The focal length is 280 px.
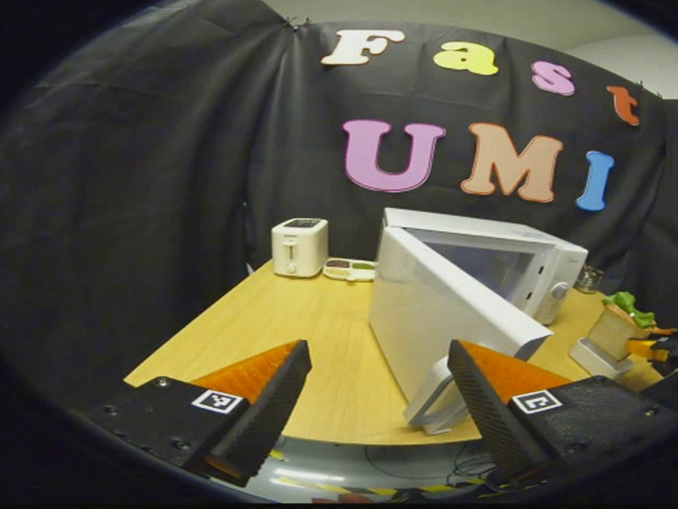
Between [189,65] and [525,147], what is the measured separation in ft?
3.484

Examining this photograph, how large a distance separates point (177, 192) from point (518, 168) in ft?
3.423

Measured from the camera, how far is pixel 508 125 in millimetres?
696

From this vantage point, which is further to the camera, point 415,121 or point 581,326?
point 415,121

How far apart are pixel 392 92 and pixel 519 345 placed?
880 millimetres

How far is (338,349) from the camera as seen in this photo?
460 millimetres

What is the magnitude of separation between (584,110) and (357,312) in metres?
1.145

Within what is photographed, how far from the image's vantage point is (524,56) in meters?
0.576

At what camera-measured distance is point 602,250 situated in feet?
2.299

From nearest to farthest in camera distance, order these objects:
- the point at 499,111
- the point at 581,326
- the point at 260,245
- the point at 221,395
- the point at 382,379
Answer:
1. the point at 221,395
2. the point at 382,379
3. the point at 581,326
4. the point at 499,111
5. the point at 260,245

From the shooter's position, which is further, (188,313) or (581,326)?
(188,313)

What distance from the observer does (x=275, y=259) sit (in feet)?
2.454

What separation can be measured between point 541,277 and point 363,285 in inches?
18.32

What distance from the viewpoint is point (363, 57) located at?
69.3 centimetres

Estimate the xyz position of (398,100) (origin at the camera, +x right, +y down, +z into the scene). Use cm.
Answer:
(17.0, -55.1, 73.9)

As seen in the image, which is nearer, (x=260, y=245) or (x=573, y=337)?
(x=573, y=337)

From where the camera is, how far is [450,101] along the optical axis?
0.711 metres

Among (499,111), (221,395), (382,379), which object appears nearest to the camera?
(221,395)

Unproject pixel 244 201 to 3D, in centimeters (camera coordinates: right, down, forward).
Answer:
(-33.9, -20.4, 92.6)

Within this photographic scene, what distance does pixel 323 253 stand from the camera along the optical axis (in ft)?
2.745

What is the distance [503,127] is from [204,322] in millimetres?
1035

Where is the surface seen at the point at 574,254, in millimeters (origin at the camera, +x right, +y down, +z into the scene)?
(449, 7, 393)

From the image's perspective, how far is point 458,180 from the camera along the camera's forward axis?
0.802m
